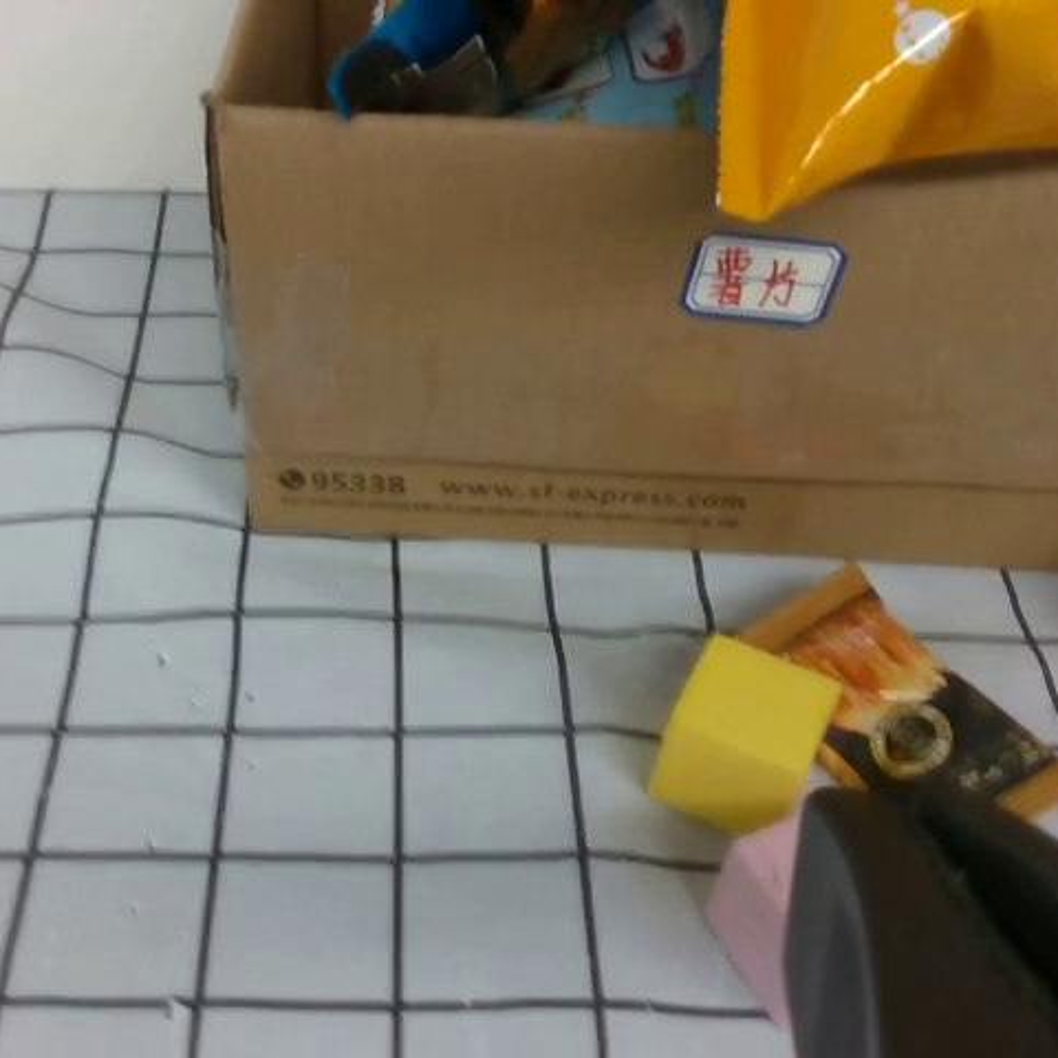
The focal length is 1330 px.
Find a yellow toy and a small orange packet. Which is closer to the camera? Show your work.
Yellow toy: at (750, 717), depth ≈ 34.6 cm
Small orange packet: at (838, 89), depth ≈ 26.7 cm
Comparison: 26.7 < 34.6
Answer: small orange packet
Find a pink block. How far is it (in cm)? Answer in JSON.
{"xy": [746, 913], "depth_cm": 32.4}
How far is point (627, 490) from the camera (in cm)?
41.2
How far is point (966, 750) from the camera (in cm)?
36.0
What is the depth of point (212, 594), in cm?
42.0
